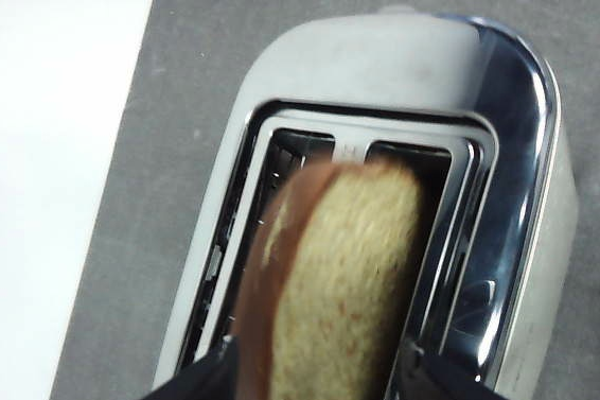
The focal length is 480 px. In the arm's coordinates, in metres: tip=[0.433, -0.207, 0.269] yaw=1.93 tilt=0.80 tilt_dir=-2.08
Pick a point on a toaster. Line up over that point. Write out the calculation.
Toaster: at (451, 96)
Going straight down, the gripper lands at: (324, 371)
Error right in the image ~ 0.017 m
Error up in the image ~ 0.105 m
Image right, in the arm's axes = (cos(yaw), sin(yaw)) = (cos(1.93), sin(1.93)) = (-0.352, 0.936)
Image up, in the arm's axes = (-sin(yaw), cos(yaw)) = (-0.936, -0.352)
Move = error right * image right + error up * image up = 0.017 * (-0.352, 0.936) + 0.105 * (-0.936, -0.352) = (-0.104, -0.021) m
Goal = tip + move = (0.433, -0.207) + (-0.104, -0.021) = (0.329, -0.228) m
Distance to move = sqrt((-0.104)**2 + (-0.021)**2) = 0.106 m
Lined up to begin with (within 0.02 m)? 0.106 >= 0.02, so no
